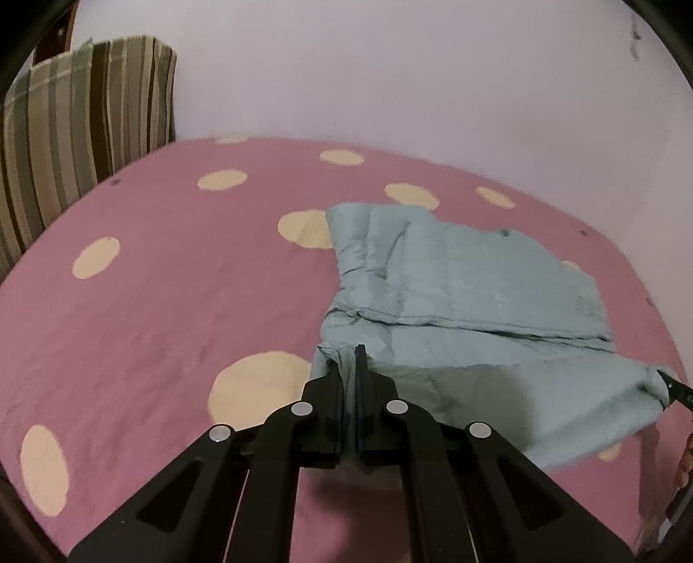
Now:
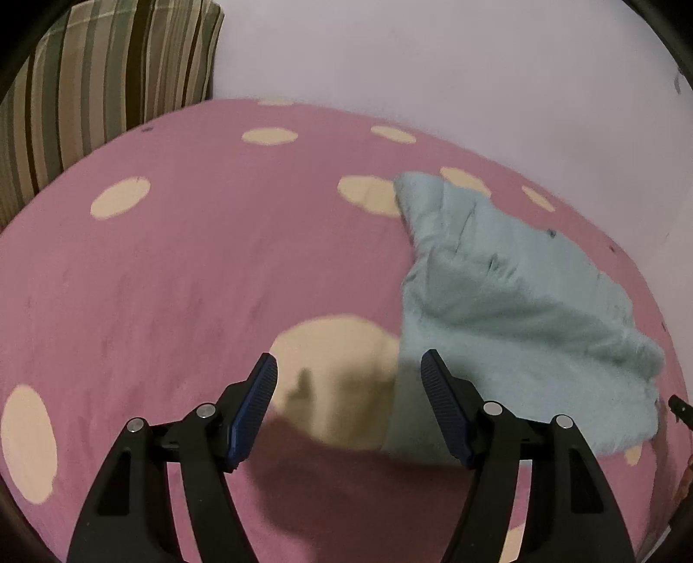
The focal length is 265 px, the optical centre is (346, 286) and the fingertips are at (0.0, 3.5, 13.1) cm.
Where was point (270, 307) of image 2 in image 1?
[214, 349]
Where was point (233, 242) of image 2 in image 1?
[187, 293]
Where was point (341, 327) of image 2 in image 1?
[270, 362]
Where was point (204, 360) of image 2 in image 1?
[166, 396]
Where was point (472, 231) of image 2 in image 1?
[401, 253]
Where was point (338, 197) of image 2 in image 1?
[278, 237]
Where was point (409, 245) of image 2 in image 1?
[337, 277]
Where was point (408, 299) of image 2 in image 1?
[327, 331]
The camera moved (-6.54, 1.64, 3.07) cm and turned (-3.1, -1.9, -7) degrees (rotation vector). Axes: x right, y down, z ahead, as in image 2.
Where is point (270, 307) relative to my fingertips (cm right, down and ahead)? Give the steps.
In image 1: (214, 349)
Lens distortion: too large to triangulate
Estimated depth: about 20.2 cm
Right of the camera: about -6.0 cm
Down from the camera: about 1.7 cm
From the fingertips = (right, down, depth) - fingertips = (-6.0, 1.7, 20.2) - (0.0, 3.5, 13.1) = (-6.0, -1.8, 7.1) cm
If I closed now, would that point be between the fingertips? no
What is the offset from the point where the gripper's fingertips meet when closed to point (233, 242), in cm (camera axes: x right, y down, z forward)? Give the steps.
In image 1: (187, 293)
Lens distortion: too large to triangulate
Estimated depth: about 24.2 cm
Right of the camera: about -11.2 cm
Down from the camera: about -4.3 cm
From the fingertips = (right, down, depth) - fingertips = (-11.2, -4.3, 24.2) - (0.0, 3.5, 13.1) = (-11.2, -7.8, 11.1) cm
If I closed now, would that point be between the fingertips? no
